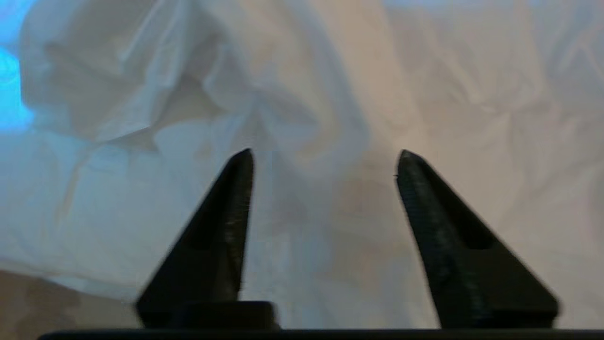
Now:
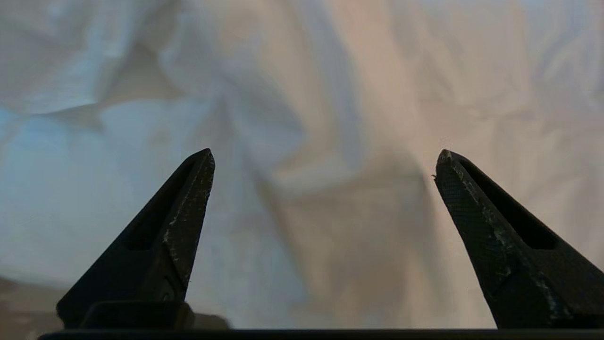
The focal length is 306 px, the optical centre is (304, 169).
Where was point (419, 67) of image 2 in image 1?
[431, 72]
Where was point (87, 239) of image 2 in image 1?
[146, 244]
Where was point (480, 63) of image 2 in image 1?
[490, 63]
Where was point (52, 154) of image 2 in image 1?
[115, 173]
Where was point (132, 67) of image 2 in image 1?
[180, 94]
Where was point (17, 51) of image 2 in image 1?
[93, 90]
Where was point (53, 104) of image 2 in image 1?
[118, 130]
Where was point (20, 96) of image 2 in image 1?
[93, 126]
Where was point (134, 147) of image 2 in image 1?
[183, 161]
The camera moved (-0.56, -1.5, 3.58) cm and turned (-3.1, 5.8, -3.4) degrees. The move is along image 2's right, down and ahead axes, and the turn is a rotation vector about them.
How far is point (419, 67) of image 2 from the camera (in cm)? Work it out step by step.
In image 1: (431, 72)
Lens distortion: small
With the camera's turn undone = (431, 72) rotated by (3.1, -5.8, 3.4) degrees = (404, 64)
Shift in x = 404 - 419 = -15 px
Pixels from centre = 404 - 304 = 100 px
Depth = (focal length * move right - pixels from centre * move ahead) / shift = (306 * (-0.56) - 100 * 3.58) / (-15) = (-171.36 - 358) / (-15) = -529.36 / (-15) = 35.3 cm
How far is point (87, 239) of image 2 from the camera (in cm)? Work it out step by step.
In image 1: (146, 244)
Lens distortion: small
With the camera's turn undone = (146, 244) rotated by (3.1, -5.8, 3.4) degrees = (103, 220)
Shift in y = 220 - 239 = -19 px
Pixels from centre = 220 - 169 = 51 px
Depth = (focal length * move down - pixels from centre * move ahead) / shift = (306 * (-1.5) - 51 * 3.58) / (-19) = (-459 - 182.58) / (-19) = -641.58 / (-19) = 33.8 cm
